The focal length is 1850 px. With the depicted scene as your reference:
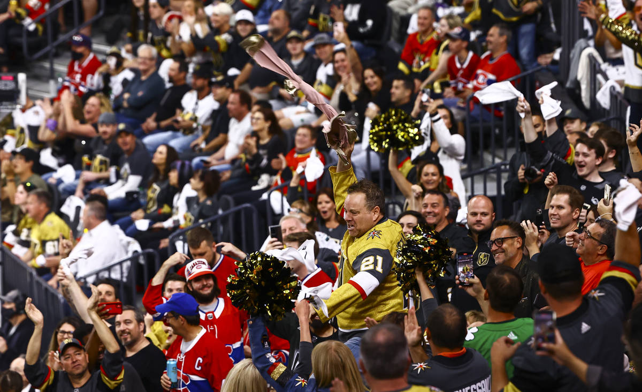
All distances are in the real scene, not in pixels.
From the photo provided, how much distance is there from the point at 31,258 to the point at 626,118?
29.3 feet

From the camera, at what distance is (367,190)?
1118 cm

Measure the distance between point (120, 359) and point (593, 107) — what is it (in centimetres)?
944

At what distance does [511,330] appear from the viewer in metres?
9.23

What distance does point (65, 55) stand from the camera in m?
36.0

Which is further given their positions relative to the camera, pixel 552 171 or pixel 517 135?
pixel 517 135

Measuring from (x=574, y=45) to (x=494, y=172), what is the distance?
7.27ft

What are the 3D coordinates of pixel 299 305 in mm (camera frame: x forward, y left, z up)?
(10508, 120, -620)

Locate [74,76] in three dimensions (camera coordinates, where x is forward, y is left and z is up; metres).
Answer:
(31.42, 4.18, 2.03)

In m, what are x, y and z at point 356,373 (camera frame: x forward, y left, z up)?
(9.57, -0.18, -0.92)

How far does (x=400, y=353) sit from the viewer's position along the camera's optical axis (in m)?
7.76

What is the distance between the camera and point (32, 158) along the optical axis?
27234mm

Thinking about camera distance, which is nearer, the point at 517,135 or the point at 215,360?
the point at 215,360

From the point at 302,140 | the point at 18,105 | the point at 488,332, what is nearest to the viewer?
the point at 488,332

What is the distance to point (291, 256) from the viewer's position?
1143 centimetres

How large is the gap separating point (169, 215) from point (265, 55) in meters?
11.5

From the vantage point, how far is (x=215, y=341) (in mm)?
12430

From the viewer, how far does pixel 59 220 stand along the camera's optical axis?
77.2 feet

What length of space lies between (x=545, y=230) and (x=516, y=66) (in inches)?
335

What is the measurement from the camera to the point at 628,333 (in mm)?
7254

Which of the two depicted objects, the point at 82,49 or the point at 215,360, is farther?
the point at 82,49

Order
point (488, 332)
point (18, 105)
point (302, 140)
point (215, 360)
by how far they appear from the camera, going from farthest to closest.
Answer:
1. point (18, 105)
2. point (302, 140)
3. point (215, 360)
4. point (488, 332)

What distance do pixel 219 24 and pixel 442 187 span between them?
41.6ft
